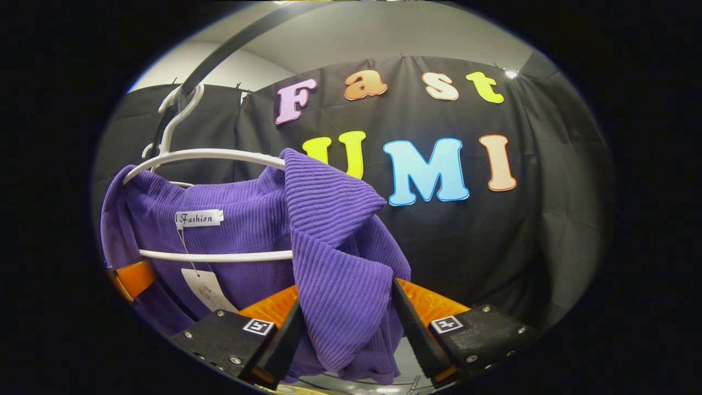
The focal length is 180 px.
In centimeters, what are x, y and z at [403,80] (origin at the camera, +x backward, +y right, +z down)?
(-69.0, 26.9, -72.7)

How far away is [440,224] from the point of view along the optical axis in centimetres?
70.7

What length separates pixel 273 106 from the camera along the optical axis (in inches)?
35.33

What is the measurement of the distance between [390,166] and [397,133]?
7.17 inches

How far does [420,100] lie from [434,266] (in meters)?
0.921

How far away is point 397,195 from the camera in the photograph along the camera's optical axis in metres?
0.747

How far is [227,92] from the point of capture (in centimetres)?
86.4

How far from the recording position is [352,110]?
30.75 inches

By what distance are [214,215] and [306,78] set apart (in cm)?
117.9

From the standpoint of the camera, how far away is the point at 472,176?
0.656 meters

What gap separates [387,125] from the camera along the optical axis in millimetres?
740

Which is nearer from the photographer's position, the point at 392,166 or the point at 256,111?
the point at 392,166

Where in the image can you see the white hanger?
[214, 156]

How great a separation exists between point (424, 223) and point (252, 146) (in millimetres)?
1080

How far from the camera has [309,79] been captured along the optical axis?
0.837m

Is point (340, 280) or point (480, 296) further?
point (480, 296)

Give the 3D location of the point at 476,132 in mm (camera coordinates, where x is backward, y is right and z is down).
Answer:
(-625, 596, -376)

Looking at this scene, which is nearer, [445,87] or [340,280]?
[340,280]
